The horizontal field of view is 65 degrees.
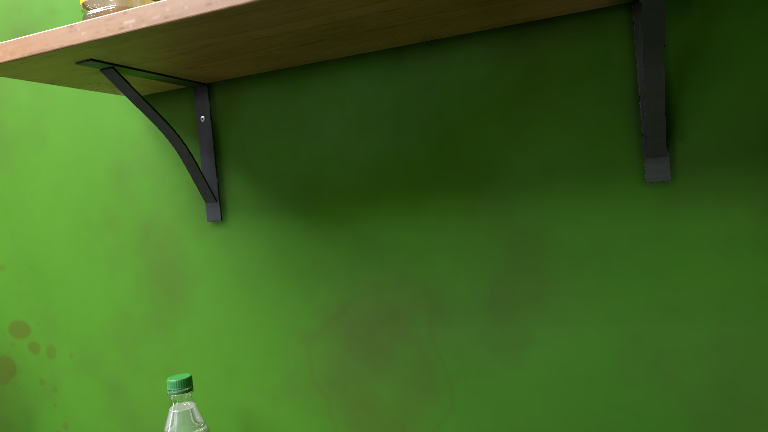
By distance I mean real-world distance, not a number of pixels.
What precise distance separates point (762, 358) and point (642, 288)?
0.129 meters

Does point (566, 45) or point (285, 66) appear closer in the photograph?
point (566, 45)

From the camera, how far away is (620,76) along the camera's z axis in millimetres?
637

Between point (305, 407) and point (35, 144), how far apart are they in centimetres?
59.5

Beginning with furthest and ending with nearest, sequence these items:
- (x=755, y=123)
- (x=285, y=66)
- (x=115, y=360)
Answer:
1. (x=115, y=360)
2. (x=285, y=66)
3. (x=755, y=123)

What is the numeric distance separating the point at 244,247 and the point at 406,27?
1.218 ft

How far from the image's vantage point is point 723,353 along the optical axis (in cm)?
61.9

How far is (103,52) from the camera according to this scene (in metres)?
0.624

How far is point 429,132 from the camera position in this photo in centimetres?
71.6

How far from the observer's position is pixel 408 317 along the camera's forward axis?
74.2cm

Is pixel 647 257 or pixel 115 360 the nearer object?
pixel 647 257

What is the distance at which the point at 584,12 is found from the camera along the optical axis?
64.5cm

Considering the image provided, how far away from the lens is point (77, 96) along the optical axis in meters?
0.912

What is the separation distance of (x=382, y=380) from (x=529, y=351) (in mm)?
190

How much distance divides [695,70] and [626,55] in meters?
0.068

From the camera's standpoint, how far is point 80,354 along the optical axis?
945 millimetres

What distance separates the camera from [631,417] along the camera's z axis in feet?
2.150

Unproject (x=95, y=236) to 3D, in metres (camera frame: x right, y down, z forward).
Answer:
(-0.439, 0.031, 0.917)

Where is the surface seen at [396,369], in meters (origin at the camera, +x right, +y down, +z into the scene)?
(0.016, 0.191, 0.752)

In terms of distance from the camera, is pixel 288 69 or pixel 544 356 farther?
pixel 288 69

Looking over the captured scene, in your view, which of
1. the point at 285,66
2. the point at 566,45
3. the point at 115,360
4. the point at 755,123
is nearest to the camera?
the point at 755,123

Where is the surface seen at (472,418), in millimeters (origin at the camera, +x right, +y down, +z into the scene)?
(106, 242, 720)

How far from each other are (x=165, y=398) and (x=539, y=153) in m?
0.638
